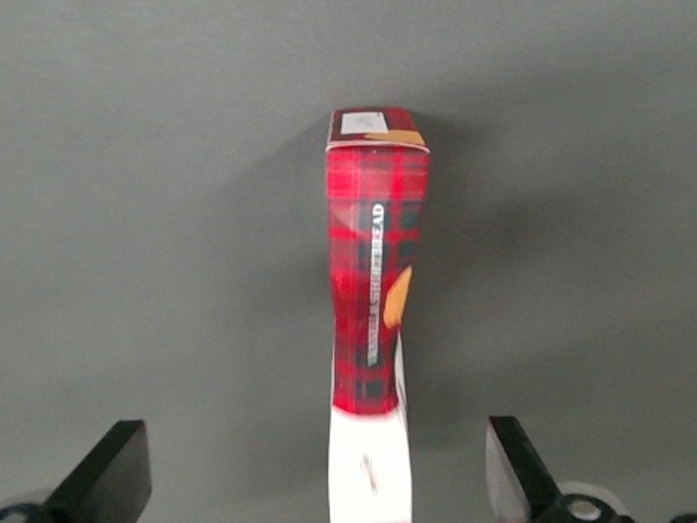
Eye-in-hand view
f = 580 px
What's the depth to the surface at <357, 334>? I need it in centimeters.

It's about 24.6 cm away.

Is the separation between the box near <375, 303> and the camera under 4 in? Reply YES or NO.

NO

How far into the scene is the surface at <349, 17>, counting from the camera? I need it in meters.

Its depth is about 0.291 m.

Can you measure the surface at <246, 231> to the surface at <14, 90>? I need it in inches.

~5.5 in

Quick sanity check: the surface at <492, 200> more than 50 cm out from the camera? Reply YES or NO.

NO

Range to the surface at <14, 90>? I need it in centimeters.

Its depth is about 29.9 cm.

